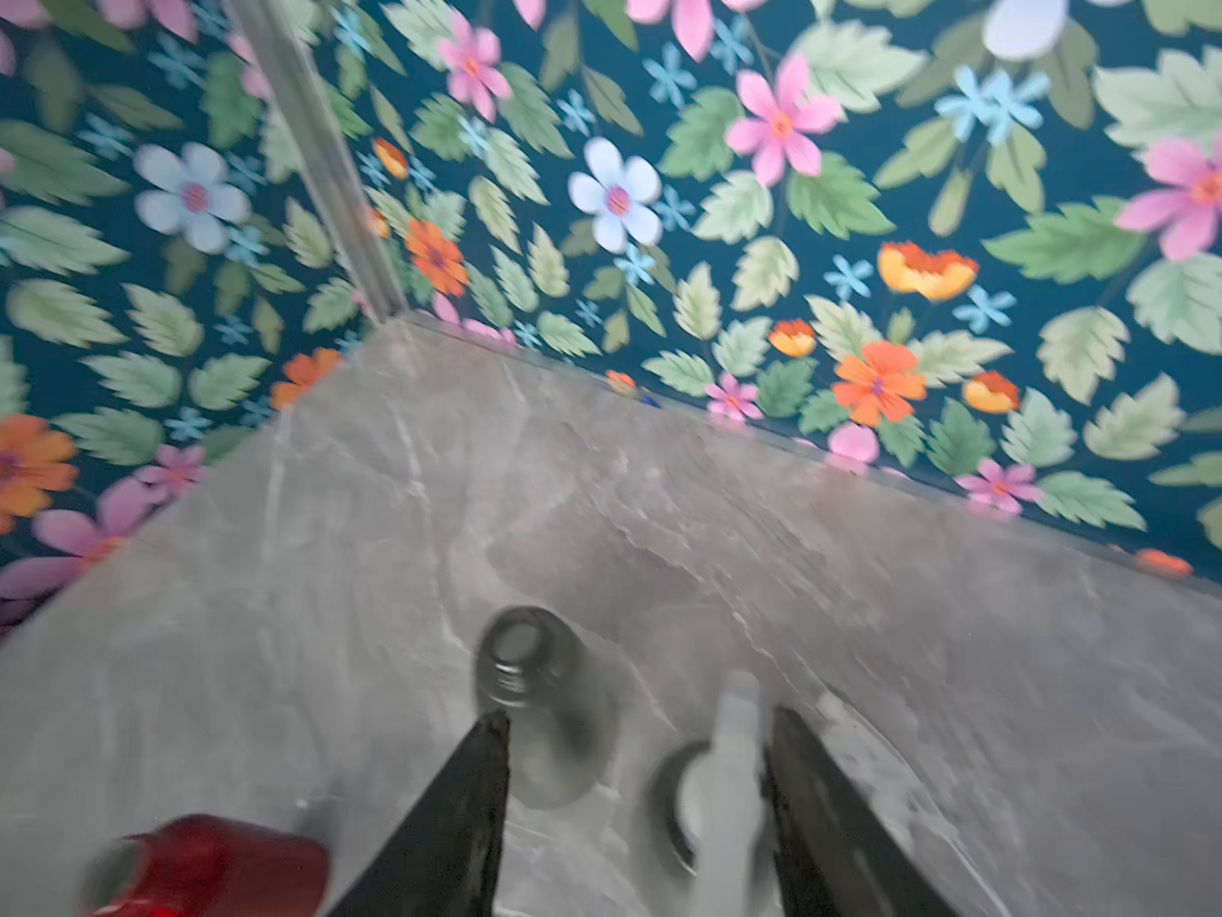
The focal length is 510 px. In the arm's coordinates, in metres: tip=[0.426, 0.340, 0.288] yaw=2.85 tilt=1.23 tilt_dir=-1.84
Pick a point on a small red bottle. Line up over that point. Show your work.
Small red bottle: at (205, 866)
Where the gripper would land: (644, 902)
Gap right in the image ~ -0.192 m
Gap up in the image ~ 0.001 m
Image right, in the arm's axes = (cos(yaw), sin(yaw)) = (cos(2.85), sin(2.85)) = (-0.958, 0.287)
Image up, in the arm's axes = (-sin(yaw), cos(yaw)) = (-0.287, -0.958)
Move = gap right * image right + gap up * image up = -0.192 * (-0.958, 0.287) + 0.001 * (-0.287, -0.958) = (0.184, -0.056) m
New position = tip + move = (0.426, 0.340) + (0.184, -0.056) = (0.610, 0.284) m
Distance to move = sqrt(0.184**2 + (-0.056)**2) = 0.192 m
Already lined up (within 0.02 m)? 0.192 >= 0.02, so no
